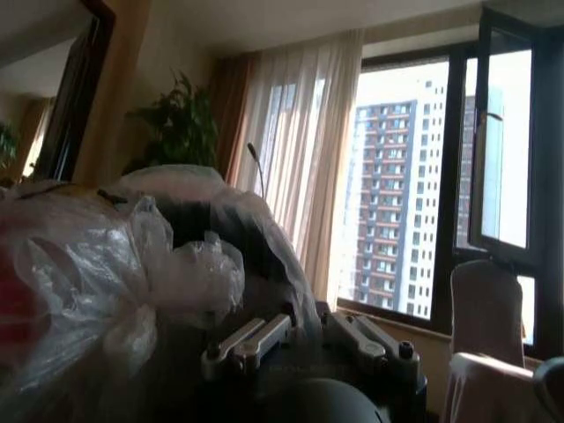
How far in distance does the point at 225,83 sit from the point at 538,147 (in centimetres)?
278.6

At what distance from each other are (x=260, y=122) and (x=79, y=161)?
1.646 meters

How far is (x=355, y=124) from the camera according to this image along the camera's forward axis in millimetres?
2720

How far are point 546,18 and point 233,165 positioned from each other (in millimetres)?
2651

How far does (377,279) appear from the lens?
2.313m

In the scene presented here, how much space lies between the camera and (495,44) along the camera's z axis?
2082 millimetres

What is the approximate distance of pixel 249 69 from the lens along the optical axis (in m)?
3.090

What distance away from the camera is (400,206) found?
2.360 meters

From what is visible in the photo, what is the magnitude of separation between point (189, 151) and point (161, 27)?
106.9 cm

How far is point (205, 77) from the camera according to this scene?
124.11 inches

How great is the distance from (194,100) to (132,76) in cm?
65.0

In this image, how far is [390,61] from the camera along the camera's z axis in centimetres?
266.8

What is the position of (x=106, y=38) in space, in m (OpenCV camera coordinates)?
(-1.640, -1.234, 2.614)

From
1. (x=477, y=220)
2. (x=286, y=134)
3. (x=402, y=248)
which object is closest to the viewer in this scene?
(x=477, y=220)

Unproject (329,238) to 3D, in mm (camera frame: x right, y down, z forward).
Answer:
(360, 128, 2324)

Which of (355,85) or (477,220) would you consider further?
(355,85)

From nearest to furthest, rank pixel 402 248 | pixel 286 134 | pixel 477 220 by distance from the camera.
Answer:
1. pixel 477 220
2. pixel 402 248
3. pixel 286 134

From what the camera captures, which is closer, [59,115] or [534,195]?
[534,195]

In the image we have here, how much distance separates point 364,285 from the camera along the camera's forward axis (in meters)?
2.345

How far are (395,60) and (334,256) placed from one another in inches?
59.42

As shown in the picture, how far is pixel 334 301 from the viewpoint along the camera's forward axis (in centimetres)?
221.6

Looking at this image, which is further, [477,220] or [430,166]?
[430,166]

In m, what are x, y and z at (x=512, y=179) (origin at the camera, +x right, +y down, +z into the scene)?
(1.614, -0.202, 2.015)
